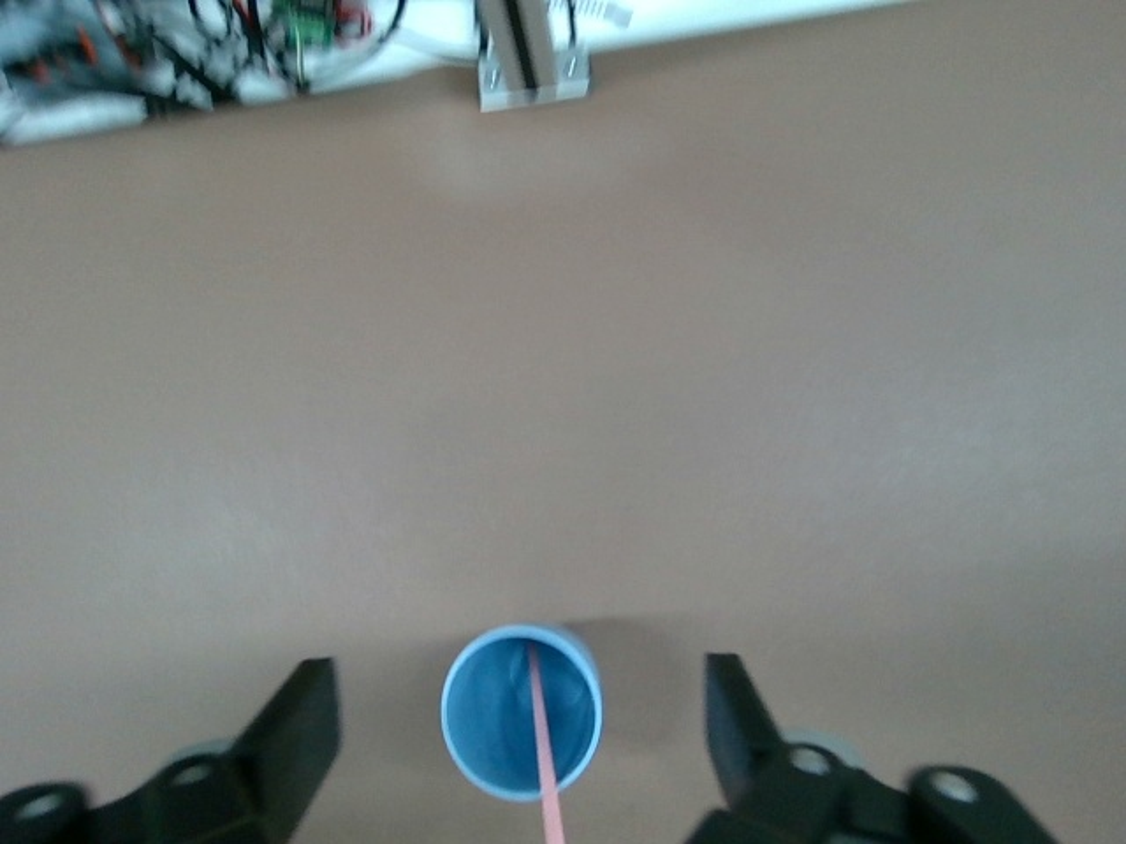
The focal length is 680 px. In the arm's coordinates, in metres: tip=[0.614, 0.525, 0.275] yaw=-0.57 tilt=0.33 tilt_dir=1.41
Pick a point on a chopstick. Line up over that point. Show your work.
Chopstick: pixel (542, 748)
Going straight down, the gripper lands at: (605, 599)
Gap right in the picture ≈ -0.025 m
Gap up in the picture ≈ -0.066 m
Picture right, in the arm's axes = (cos(yaw), sin(yaw)) = (cos(-0.57), sin(-0.57)) = (0.842, -0.540)
Picture up, in the arm's axes = (-sin(yaw), cos(yaw)) = (0.540, 0.842)
Move = gap right × picture right + gap up × picture up = -0.025 × (0.842, -0.540) + (-0.066) × (0.540, 0.842) = (-0.057, -0.042) m
Target = tip + move = (0.614, 0.525) + (-0.057, -0.042) = (0.557, 0.483) m
Length of the move = √((-0.057)² + (-0.042)²) = 0.071 m
Already lined up (within 0.02 m)? 0.071 ≥ 0.02, so no
